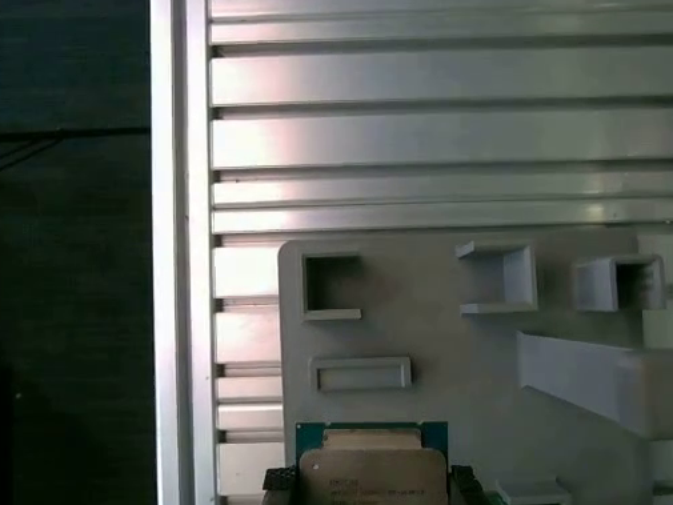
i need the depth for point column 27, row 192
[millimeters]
1195 mm.
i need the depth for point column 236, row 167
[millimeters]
332 mm.
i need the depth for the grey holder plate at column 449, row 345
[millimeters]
312 mm.
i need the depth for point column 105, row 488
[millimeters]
1111 mm.
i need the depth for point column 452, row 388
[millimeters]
310 mm.
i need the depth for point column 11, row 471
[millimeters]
1117 mm.
